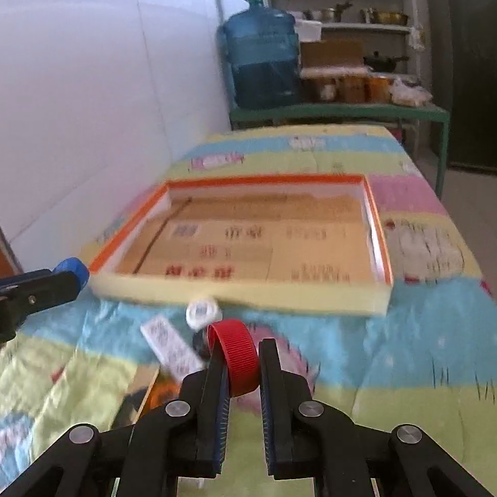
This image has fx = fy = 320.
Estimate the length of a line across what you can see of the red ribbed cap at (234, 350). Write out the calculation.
Physical span ≈ 2.9 cm
Endpoints: (221, 320), (252, 391)
Span in the image = √((252 − 221)² + (391 − 320)²) = 77 px
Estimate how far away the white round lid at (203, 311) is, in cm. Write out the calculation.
Physical span ≈ 3.0 cm
Endpoints: (186, 320), (217, 305)
Span in the image = √((217 − 186)² + (320 − 305)²) = 34 px
Distance from the camera = focal length × physical span / span in the image = 320 × 3.0 / 34 = 28.2 cm
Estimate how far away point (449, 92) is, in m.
1.465
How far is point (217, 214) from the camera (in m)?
0.421
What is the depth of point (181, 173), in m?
0.603
